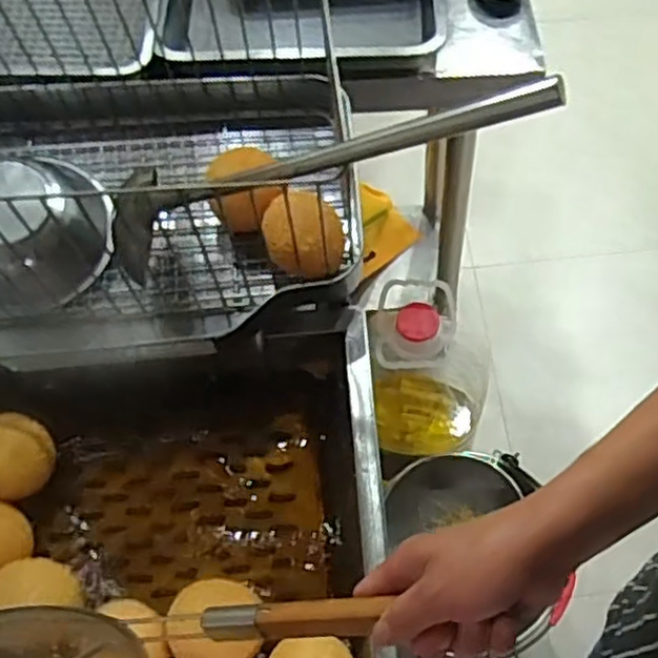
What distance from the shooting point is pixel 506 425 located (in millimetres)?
1517

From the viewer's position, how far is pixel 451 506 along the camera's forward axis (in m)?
1.150

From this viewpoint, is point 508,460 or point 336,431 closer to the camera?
point 336,431

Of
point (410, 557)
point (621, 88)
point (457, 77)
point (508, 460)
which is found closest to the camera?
point (410, 557)

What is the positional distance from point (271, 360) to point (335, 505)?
17.4 cm

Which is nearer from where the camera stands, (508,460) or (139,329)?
(139,329)

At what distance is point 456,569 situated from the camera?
14.75 inches

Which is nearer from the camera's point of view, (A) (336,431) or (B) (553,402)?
(A) (336,431)

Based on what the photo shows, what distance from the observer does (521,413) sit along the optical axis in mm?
1528

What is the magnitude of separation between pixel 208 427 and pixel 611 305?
44.83 inches

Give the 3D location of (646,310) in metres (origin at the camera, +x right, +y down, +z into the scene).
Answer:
(0.727, -0.040, 1.603)

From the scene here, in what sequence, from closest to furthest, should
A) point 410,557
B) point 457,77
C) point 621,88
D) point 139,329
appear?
point 410,557 → point 139,329 → point 457,77 → point 621,88

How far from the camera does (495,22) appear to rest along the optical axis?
949mm

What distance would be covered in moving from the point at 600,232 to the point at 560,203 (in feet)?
0.395

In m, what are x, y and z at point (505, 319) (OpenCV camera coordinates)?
(0.400, -0.018, 1.617)

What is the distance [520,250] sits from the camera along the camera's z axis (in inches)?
66.62

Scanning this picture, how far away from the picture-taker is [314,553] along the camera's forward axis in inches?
28.09

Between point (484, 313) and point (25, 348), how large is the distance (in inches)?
42.53

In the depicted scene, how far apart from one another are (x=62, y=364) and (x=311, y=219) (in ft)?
0.949

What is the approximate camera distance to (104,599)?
687mm

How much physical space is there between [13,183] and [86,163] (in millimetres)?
104

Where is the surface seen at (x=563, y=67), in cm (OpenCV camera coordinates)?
(65.3, -70.1, 205.7)

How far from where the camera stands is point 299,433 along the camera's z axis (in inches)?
31.67
